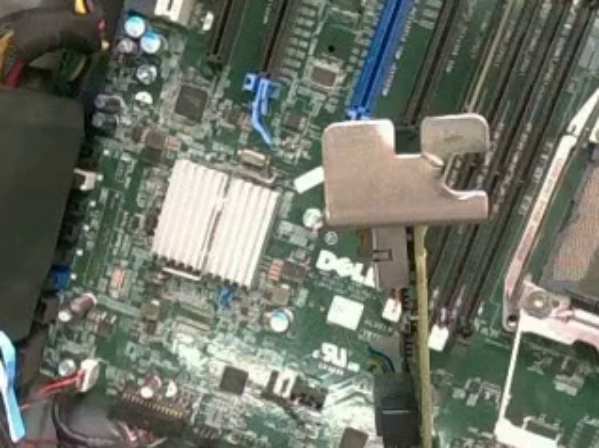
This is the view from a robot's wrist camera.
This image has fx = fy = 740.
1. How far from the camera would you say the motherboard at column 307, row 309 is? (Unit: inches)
12.4 inches
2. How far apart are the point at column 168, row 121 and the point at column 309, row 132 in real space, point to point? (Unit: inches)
2.3 inches
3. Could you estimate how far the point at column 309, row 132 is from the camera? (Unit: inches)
12.1 inches
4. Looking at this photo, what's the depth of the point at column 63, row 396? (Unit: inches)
13.0 inches
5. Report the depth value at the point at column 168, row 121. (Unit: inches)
12.4 inches
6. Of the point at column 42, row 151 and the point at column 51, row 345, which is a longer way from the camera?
the point at column 51, row 345
